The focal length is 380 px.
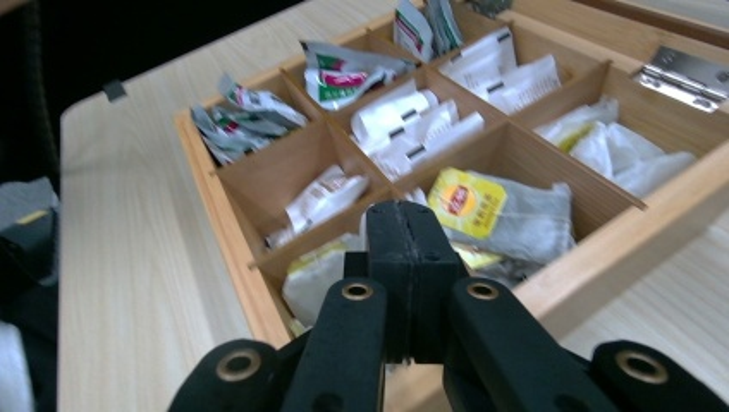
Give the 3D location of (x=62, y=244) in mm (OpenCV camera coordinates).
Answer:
(-243, 32, 299)

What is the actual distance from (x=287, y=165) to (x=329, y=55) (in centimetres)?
8.2

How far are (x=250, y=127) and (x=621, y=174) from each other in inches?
7.65

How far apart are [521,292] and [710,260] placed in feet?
0.48

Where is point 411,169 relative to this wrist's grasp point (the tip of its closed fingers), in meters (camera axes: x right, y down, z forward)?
(0.014, -0.024, 0.064)

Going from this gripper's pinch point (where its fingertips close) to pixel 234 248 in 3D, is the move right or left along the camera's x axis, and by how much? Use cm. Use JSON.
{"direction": "left", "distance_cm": 6.6}

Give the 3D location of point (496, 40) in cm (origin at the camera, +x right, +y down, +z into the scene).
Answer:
(8.3, -10.4, 23.4)

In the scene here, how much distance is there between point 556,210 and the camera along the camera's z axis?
0.16 m

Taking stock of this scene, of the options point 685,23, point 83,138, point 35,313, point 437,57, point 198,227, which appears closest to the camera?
point 685,23

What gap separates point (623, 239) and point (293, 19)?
0.47 m

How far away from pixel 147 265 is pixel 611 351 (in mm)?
288

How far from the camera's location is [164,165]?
339 mm

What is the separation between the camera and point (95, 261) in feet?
0.92

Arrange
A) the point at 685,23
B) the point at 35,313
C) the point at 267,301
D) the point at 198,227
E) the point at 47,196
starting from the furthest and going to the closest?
1. the point at 47,196
2. the point at 35,313
3. the point at 198,227
4. the point at 685,23
5. the point at 267,301

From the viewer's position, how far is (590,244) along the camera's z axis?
135 millimetres

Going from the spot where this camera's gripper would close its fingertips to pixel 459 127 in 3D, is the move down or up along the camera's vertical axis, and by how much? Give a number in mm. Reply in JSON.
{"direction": "up", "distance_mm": 45}

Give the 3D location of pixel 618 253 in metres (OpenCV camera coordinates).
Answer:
(0.090, 0.017, 0.131)

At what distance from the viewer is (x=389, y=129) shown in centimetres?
21.3

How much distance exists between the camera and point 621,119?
203 mm

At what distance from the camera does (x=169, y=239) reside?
28.0 cm

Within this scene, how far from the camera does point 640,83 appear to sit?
0.617ft

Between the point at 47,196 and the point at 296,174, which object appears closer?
the point at 296,174

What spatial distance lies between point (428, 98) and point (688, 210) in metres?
0.14

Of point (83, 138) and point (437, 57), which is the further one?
point (83, 138)

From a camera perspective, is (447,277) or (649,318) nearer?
(447,277)

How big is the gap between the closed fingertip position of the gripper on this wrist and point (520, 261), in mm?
81

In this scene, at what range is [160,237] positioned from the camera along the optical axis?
0.928 feet
